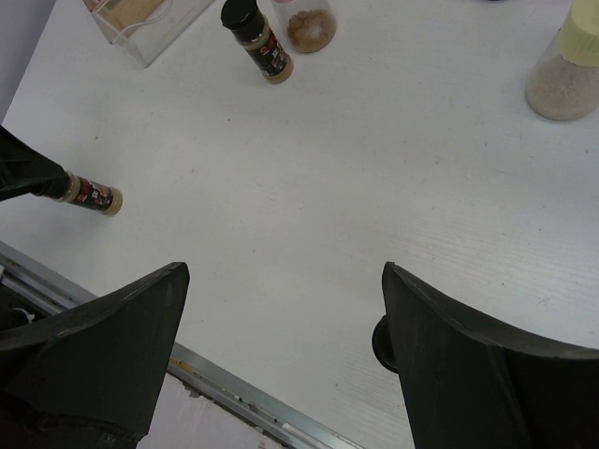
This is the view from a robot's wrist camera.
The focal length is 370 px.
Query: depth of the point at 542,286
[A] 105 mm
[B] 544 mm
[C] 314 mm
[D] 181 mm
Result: [C]
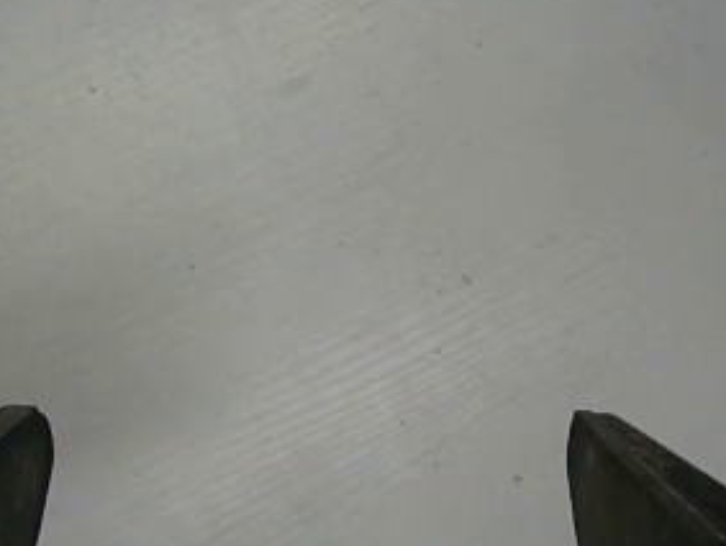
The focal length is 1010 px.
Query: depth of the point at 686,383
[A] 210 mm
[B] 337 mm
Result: [B]
